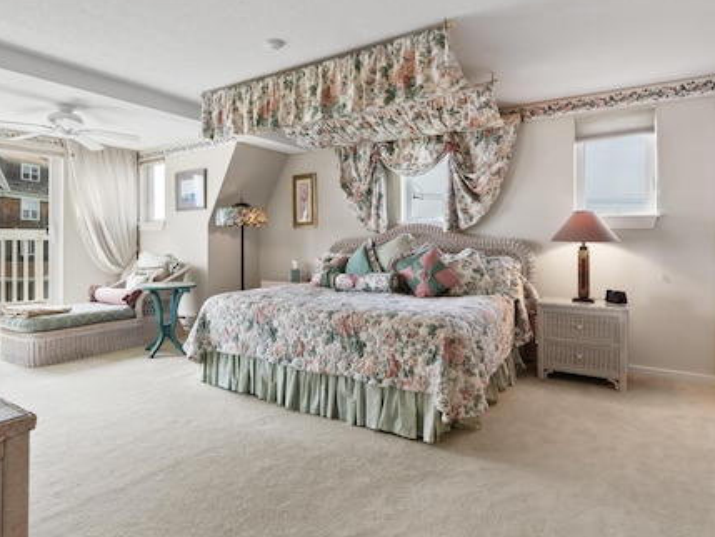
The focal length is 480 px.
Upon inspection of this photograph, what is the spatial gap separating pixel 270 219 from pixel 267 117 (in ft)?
8.15

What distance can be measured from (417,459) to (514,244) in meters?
2.53

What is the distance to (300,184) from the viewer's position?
578 centimetres

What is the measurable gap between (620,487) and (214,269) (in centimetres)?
461

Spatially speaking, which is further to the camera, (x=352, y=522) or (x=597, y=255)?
(x=597, y=255)

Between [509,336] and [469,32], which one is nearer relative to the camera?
[469,32]

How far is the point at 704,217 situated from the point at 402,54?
2.81 m

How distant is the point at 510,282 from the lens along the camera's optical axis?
418 centimetres

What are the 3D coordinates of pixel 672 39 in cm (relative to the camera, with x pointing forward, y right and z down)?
(328, 199, -147)

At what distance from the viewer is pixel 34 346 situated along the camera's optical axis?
161 inches

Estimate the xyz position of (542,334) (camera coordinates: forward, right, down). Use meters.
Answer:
(4.16, 1.48, 0.53)

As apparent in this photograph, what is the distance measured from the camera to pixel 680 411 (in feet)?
11.6

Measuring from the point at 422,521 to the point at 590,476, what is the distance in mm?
977

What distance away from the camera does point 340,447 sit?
9.01 feet

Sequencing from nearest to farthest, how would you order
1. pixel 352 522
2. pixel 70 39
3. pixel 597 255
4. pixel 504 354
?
pixel 352 522 < pixel 70 39 < pixel 504 354 < pixel 597 255

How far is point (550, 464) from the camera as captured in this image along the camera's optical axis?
2640mm

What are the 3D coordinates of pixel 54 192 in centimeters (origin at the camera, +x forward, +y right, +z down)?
(574, -391, -98)

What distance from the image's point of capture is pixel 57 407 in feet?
10.3

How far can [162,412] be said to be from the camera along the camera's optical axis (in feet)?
10.3

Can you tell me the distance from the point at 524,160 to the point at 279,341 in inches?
113

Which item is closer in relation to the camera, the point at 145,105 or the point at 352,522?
the point at 352,522

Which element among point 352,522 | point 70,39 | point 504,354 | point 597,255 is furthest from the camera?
point 597,255

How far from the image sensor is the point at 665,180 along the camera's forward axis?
4201mm
